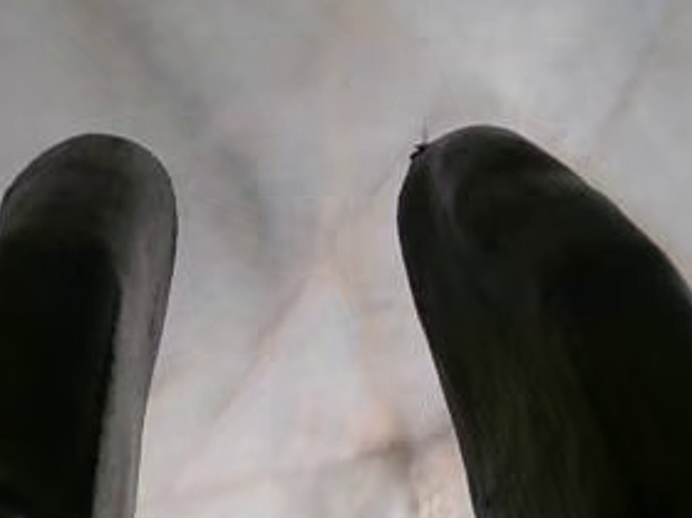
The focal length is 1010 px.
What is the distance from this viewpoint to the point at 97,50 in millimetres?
568

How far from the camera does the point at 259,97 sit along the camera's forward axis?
59.5 cm

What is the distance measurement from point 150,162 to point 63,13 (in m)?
0.503

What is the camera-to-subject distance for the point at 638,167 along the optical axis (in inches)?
26.37

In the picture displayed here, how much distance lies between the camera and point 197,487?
60.9 cm

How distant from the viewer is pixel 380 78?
614 millimetres

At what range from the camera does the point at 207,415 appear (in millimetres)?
606

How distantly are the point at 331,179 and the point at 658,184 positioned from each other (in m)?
0.224

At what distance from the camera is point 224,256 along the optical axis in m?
0.599

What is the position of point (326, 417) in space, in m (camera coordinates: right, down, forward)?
(-0.014, 0.100, 0.627)

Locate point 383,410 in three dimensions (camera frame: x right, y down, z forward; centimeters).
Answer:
(2.2, 9.7, 63.7)

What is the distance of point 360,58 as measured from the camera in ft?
1.998

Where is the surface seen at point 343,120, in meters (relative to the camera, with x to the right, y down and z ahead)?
(-0.004, -0.084, 0.610)

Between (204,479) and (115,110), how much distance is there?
0.232 m

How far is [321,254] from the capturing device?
615 millimetres
